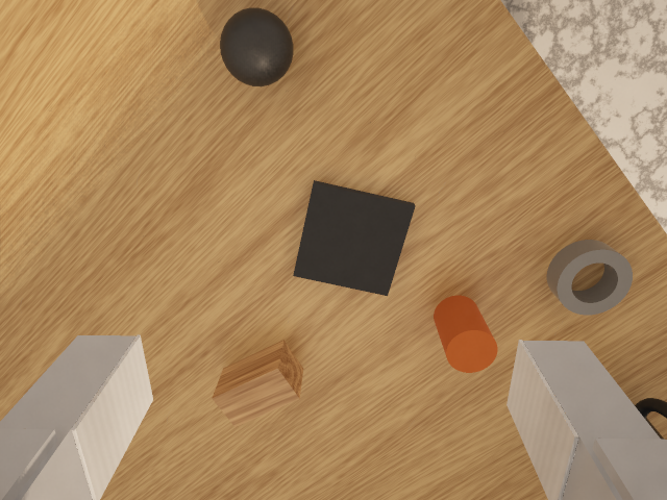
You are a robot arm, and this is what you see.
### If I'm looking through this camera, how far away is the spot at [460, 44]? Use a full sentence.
Along the camera's viewing axis, the spot at [460, 44] is 29.6 cm out.

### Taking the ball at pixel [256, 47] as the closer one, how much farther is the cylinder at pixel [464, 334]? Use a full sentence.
The distance from the camera to the cylinder at pixel [464, 334] minus the distance to the ball at pixel [256, 47] comes out to 6.1 cm.

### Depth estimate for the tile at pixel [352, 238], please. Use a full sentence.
Relative to the camera, the tile at pixel [352, 238] sits at a depth of 34.0 cm.

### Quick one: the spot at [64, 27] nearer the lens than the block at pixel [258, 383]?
Yes.

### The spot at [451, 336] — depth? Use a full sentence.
The depth of the spot at [451, 336] is 32.4 cm.

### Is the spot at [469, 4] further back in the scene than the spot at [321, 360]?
No.

